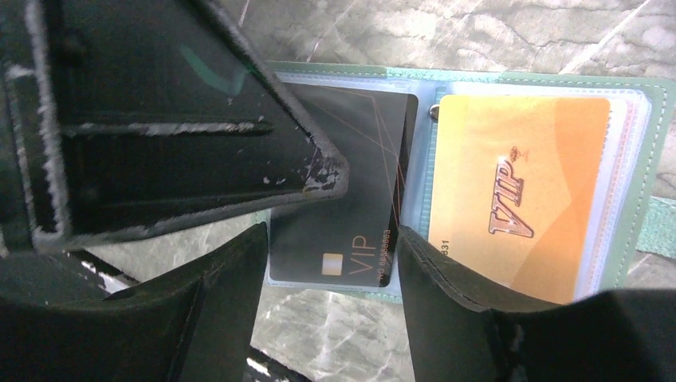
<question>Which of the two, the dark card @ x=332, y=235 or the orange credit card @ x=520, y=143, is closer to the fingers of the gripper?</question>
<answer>The dark card</answer>
